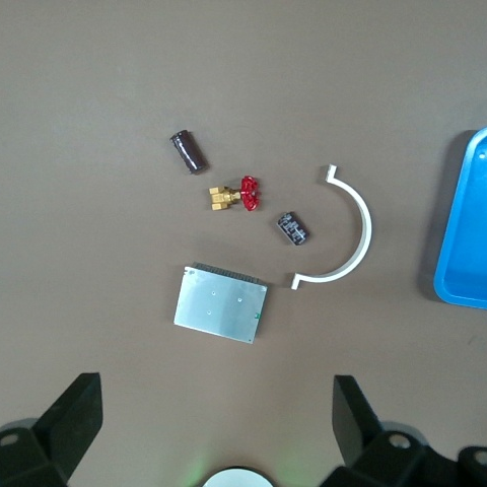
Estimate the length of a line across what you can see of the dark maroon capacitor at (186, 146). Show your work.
Real size ≈ 6.6 cm
Opposite edges: (178, 132), (201, 171)
Size in pixels = √((201 − 178)² + (171 − 132)²) = 45 px
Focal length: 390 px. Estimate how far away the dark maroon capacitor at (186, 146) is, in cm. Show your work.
Distance from the camera = focal length × real size / size in pixels = 390 × 6.6 / 45 = 57.2 cm
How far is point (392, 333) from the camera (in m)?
0.639
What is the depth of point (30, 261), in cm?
65.7
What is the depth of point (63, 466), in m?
0.121
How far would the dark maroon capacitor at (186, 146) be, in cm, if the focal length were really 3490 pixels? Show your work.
Distance from the camera = focal length × real size / size in pixels = 3490 × 6.6 / 45 = 511.9 cm
